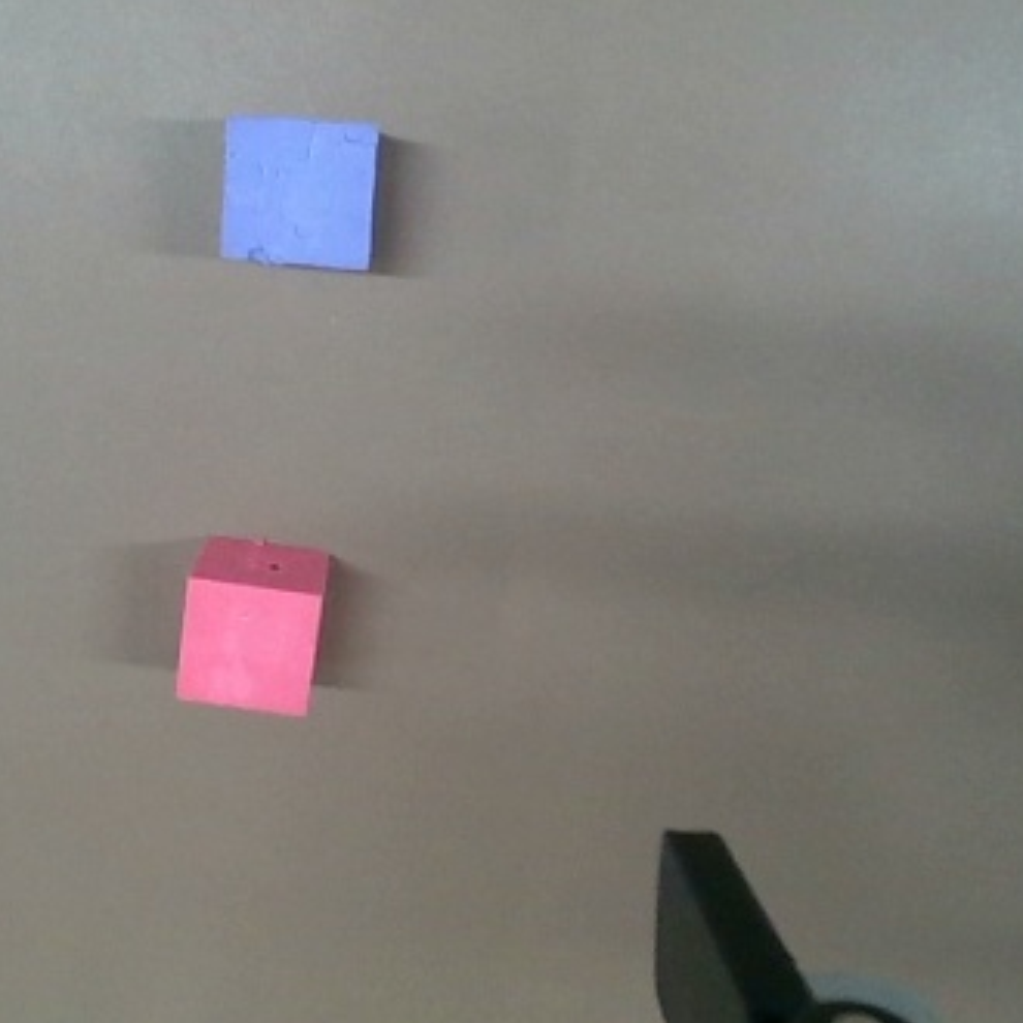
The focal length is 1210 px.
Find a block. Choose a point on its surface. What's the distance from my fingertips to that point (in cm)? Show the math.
Where the fingertips would meet: at (306, 898), depth ≈ 16.4 cm
Block: at (299, 190), depth ≈ 49.3 cm
Ahead = object depth - fingertip depth = 49.3 - 16.4 = 32.9 cm
Right of the fingertips ≈ -2.4 cm
Down from the fingertips ≈ -16.6 cm
Distance = √(ahead² + right² + down²) = √(32.9² + (-2.4)² + (-16.6)²) = 36.9 cm
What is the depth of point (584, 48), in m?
0.54
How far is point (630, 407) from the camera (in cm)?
57.2
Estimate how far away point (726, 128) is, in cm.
54.4
